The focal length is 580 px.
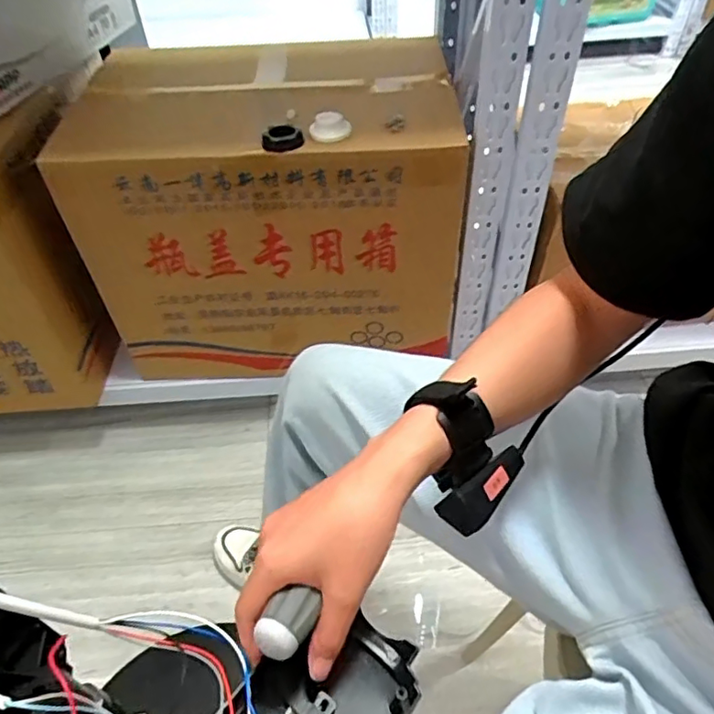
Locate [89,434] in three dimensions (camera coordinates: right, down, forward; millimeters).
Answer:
(-577, 167, 1245)

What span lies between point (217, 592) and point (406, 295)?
1.957 ft

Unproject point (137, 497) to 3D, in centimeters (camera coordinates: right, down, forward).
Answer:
(-42.7, 27.4, 112.6)

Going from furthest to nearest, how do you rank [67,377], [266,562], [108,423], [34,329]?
[108,423], [67,377], [34,329], [266,562]

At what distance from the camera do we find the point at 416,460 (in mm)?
355

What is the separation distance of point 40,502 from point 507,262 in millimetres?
994

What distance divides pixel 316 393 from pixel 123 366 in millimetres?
657

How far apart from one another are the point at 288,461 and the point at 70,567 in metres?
0.625

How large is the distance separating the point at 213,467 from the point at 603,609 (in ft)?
2.889

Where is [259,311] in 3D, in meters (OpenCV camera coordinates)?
(-0.167, -0.078, 0.989)

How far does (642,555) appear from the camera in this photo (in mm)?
407

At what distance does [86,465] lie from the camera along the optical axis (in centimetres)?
119.1

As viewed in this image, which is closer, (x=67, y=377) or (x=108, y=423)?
(x=67, y=377)

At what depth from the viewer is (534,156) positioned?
77.6 cm

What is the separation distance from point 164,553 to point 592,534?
2.731 feet

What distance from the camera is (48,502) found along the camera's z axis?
44.86 inches

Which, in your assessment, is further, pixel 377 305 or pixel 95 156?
pixel 377 305

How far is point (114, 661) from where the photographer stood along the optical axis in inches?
35.51

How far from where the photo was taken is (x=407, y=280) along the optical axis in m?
0.943

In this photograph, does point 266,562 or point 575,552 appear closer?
point 266,562

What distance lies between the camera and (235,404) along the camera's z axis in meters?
1.244

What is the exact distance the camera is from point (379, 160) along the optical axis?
770mm

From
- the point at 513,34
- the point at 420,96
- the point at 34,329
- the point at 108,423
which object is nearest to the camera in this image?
the point at 513,34
